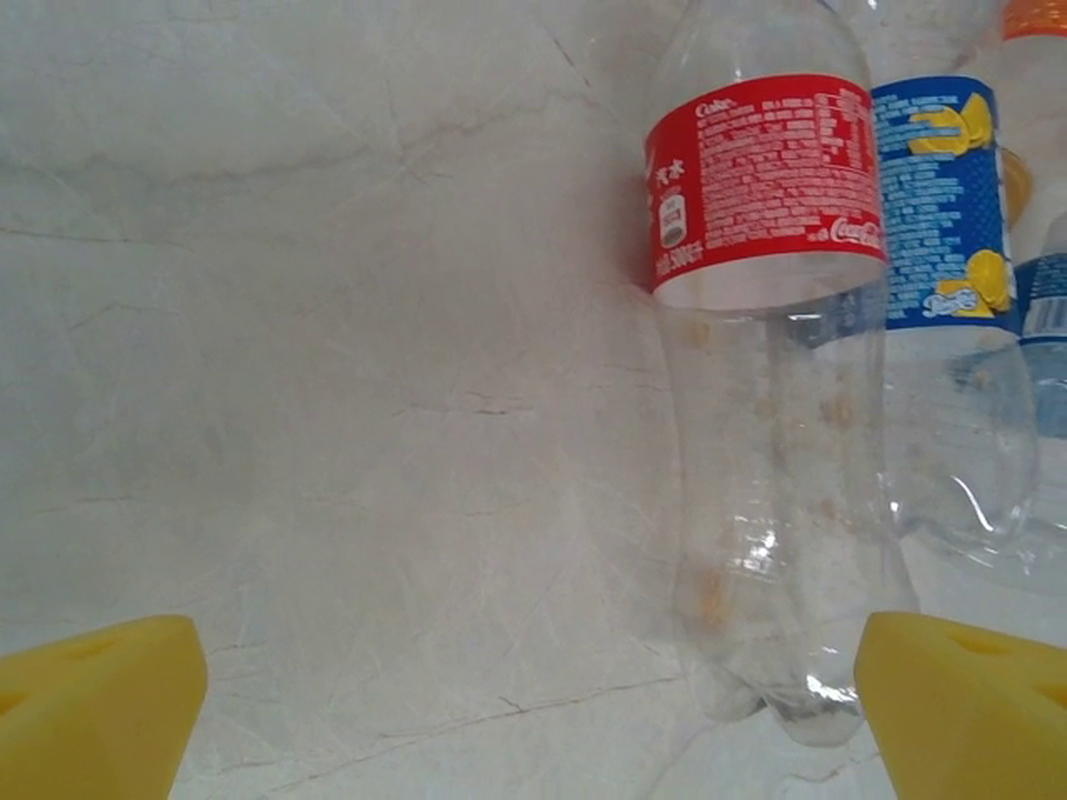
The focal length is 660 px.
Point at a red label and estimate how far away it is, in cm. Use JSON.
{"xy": [761, 167], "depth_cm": 16.2}
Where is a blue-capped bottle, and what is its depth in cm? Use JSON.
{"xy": [961, 440], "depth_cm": 21.2}
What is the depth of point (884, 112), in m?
0.20
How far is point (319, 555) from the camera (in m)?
0.15
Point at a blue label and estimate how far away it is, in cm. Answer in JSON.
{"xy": [939, 154], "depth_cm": 19.2}
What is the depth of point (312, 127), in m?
0.16
